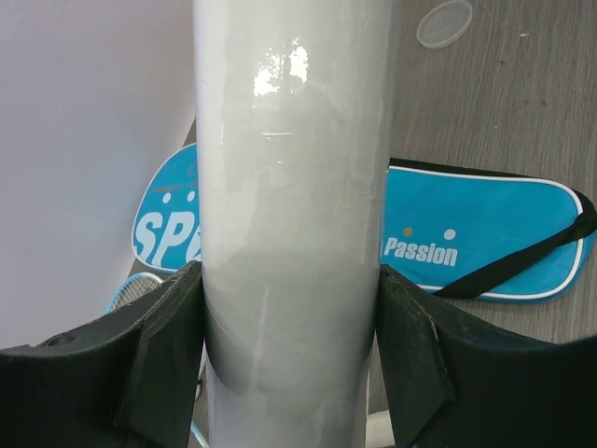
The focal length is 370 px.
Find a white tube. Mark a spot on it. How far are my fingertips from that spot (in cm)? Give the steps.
Where the fingertips would meet: at (291, 271), depth ≈ 14.9 cm
White tube: at (295, 100), depth ≈ 9.2 cm
Forward = object depth - fingertip depth = 9.2 - 14.9 = -5.7 cm
Right of the fingertips ≈ 0.2 cm
Down from the fingertips ≈ -5.0 cm
Total distance = √(forward² + right² + down²) = √((-5.7)² + 0.2² + (-5.0)²) = 7.6 cm
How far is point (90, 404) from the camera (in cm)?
6.0
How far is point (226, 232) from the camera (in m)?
0.105
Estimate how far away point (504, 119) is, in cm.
35.7
